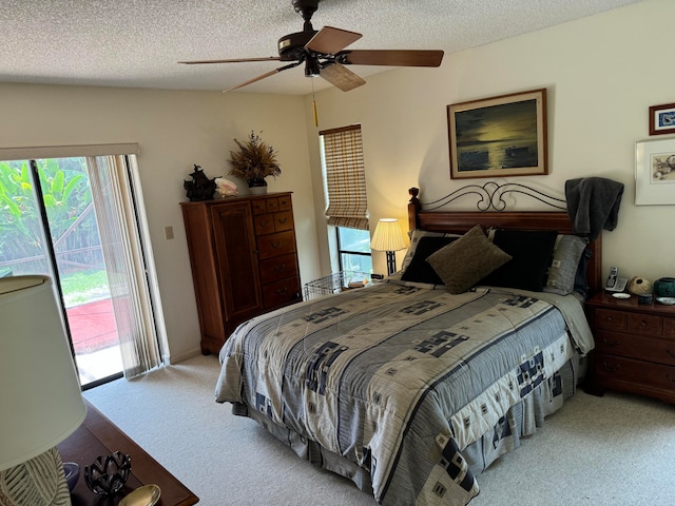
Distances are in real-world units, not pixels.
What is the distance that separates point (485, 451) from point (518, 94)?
260 cm

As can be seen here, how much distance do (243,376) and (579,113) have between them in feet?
9.82

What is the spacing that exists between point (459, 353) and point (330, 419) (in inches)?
29.1

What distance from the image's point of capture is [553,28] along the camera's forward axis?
325cm

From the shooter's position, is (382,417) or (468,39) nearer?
(382,417)

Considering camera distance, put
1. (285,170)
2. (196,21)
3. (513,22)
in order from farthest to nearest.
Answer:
(285,170)
(513,22)
(196,21)

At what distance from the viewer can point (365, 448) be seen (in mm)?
2168

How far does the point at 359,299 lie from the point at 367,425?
1.30m

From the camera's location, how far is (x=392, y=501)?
2.00 metres

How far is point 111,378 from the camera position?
413 cm

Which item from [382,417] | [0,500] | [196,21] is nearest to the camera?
[0,500]

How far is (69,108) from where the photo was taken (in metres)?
3.68

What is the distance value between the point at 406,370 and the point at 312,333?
751 mm

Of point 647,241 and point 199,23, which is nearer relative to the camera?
point 199,23

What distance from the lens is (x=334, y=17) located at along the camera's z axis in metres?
2.67

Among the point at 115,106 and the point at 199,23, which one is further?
the point at 115,106

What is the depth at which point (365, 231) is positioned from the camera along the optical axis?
16.6 feet

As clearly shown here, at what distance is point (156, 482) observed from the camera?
1462 mm

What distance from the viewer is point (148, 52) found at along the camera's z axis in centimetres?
297

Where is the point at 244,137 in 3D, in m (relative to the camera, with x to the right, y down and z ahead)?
(-0.99, -1.23, 4.81)

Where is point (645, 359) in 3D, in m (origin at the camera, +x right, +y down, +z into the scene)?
(1.95, 0.68, 2.85)

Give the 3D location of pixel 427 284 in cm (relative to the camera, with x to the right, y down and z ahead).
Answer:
(71, 25, 356)

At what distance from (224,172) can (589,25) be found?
339 cm
